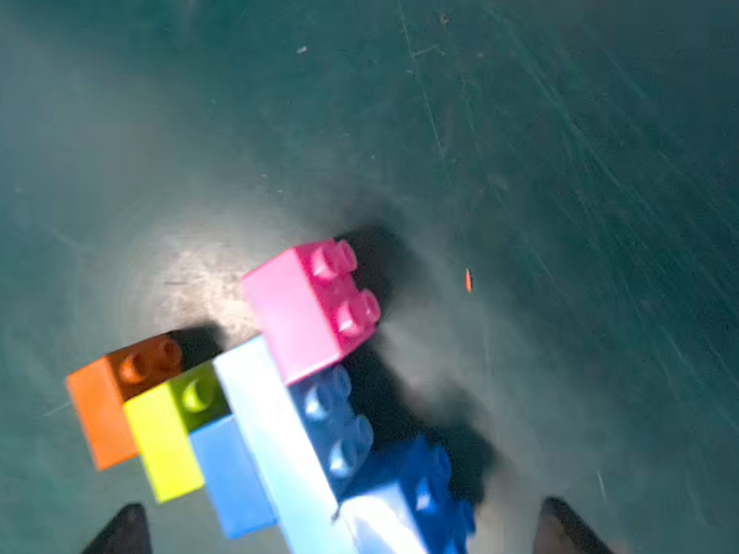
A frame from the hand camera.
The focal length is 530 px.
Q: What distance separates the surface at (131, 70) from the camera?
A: 184 millimetres
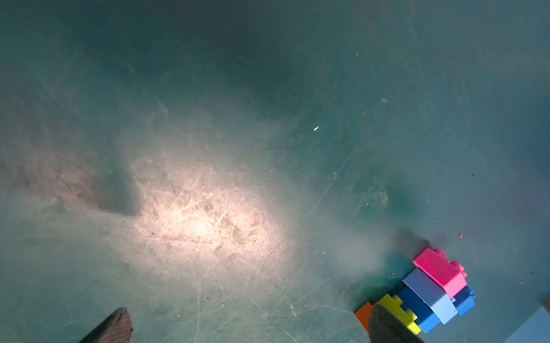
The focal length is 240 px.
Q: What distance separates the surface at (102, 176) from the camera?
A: 97 millimetres
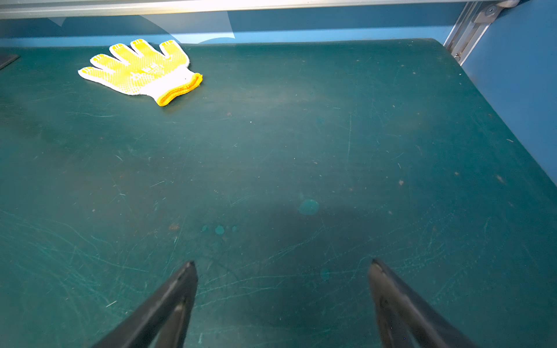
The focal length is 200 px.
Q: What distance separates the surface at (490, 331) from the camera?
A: 139 millimetres
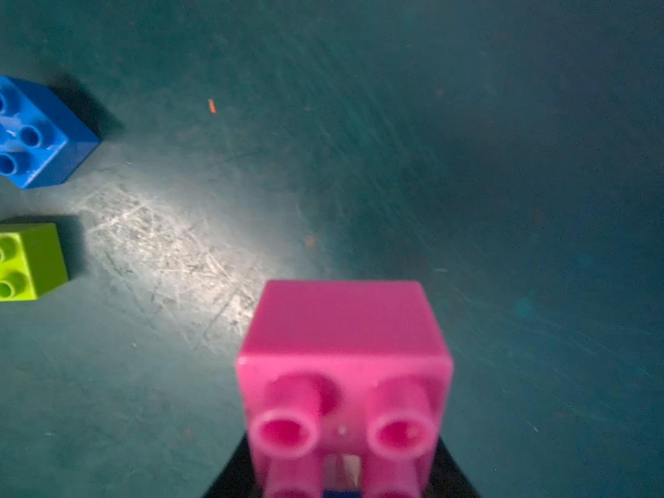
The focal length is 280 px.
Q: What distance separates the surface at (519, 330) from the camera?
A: 184 millimetres
